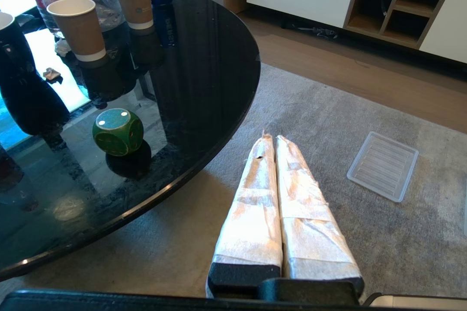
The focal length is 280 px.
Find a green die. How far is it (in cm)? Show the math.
Pixel: (118, 130)
Edge pixels: (118, 108), (118, 156)
Size in the image = 156 − 108 = 48 px
Physical size ≈ 6.7 cm
Depth = focal length × physical size / size in the image = 280 × 6.7 / 48 = 39.1 cm
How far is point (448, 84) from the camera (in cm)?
136.4
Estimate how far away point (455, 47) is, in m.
1.255
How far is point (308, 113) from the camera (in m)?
1.174
